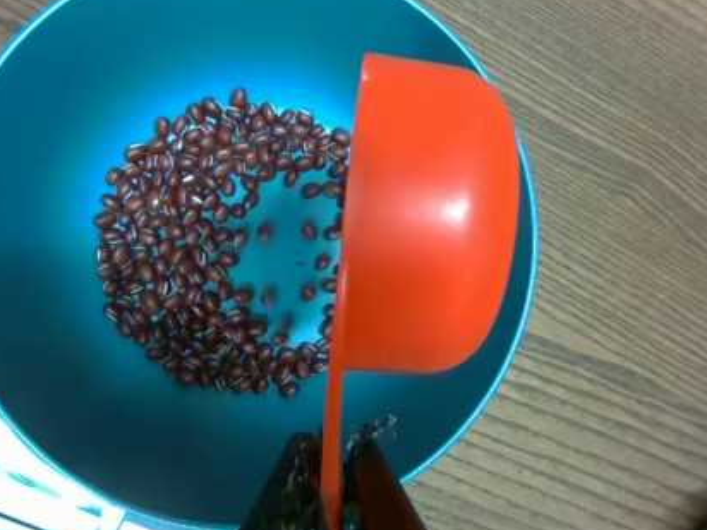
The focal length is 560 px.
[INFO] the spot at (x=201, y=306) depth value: 20.6 centimetres
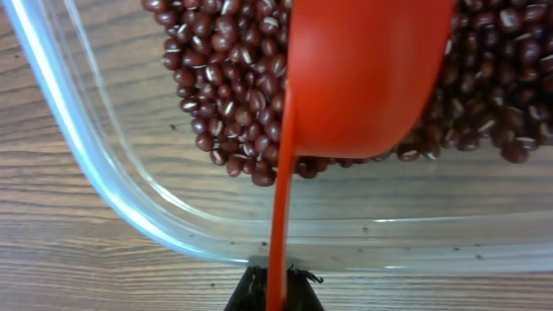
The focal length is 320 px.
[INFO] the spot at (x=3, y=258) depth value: 23.1 centimetres
